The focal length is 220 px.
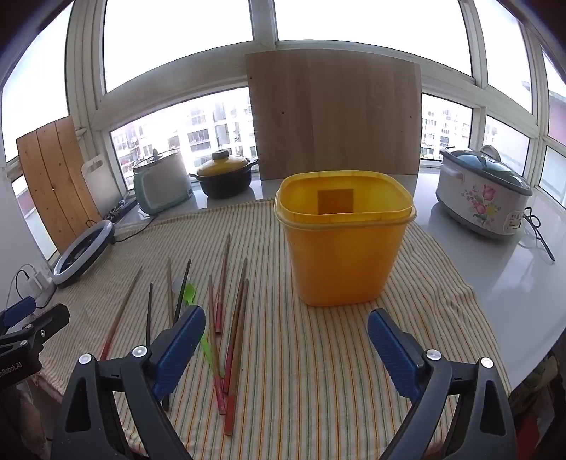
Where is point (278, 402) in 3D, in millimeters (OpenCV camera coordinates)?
(-7, 159, 180)

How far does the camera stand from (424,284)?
0.898ft

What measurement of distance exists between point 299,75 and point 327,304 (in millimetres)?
589

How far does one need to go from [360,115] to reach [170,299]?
2.182ft

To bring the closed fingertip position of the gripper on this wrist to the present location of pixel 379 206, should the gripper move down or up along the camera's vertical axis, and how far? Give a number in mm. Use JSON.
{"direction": "up", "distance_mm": 88}

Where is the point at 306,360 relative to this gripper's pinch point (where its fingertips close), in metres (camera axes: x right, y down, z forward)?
(0.023, 0.090, 0.088)

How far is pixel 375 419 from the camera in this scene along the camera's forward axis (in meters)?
0.150

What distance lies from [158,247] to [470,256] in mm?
642

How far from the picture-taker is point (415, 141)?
1.867 feet

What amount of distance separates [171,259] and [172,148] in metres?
0.519

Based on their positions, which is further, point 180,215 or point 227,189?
point 227,189

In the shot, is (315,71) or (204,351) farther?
(315,71)

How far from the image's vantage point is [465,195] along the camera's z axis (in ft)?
1.079

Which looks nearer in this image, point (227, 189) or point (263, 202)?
point (263, 202)

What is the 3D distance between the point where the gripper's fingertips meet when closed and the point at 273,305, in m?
0.160

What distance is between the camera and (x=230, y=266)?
0.350 metres

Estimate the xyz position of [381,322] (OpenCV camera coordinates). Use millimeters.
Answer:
(44, 35, 88)

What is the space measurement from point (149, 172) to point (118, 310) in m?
0.377

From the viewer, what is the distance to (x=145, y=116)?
0.572 meters

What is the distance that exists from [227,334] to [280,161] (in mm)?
525

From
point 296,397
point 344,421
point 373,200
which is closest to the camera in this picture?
point 344,421

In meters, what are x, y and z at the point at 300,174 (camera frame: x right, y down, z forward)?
(0.020, -0.089, 0.261)

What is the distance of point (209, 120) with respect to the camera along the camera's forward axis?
623 millimetres

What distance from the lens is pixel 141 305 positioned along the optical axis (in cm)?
29.1

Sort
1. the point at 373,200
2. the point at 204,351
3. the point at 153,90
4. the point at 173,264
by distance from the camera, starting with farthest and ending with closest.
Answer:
1. the point at 153,90
2. the point at 173,264
3. the point at 373,200
4. the point at 204,351

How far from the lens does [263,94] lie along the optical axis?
50.3cm

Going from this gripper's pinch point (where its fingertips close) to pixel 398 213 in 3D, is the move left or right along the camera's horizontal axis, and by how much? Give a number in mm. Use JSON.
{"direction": "right", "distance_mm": 99}
